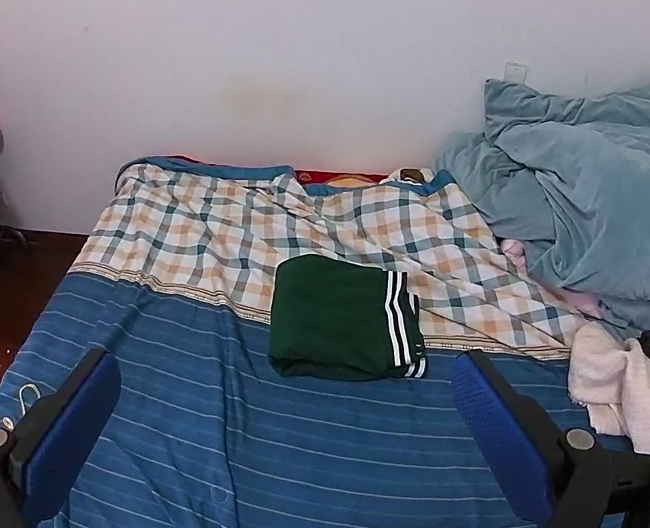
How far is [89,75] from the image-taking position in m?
1.037

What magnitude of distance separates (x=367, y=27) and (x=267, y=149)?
0.474 m

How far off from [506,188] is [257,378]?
2.263 feet

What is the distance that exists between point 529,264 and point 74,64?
4.591 feet

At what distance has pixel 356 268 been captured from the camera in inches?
34.63

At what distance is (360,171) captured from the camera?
1.220 meters

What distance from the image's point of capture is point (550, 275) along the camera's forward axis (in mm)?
791

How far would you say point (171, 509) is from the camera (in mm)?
504

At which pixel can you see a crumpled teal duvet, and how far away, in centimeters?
[615, 193], 64.9 centimeters

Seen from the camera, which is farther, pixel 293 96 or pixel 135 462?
pixel 293 96

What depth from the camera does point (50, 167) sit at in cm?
128.6

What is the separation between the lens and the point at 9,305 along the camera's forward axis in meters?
1.206

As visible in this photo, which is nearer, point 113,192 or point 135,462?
point 135,462

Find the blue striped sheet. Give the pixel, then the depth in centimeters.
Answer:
[280, 480], 57.5 centimeters

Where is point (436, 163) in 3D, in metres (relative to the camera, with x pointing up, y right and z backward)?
(0.269, 0.308, -1.076)

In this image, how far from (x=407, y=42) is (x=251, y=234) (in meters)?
0.643

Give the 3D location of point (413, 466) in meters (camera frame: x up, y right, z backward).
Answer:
(-0.327, 0.147, -0.602)

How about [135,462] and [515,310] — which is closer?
[135,462]

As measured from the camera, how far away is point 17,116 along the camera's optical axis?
1.124m
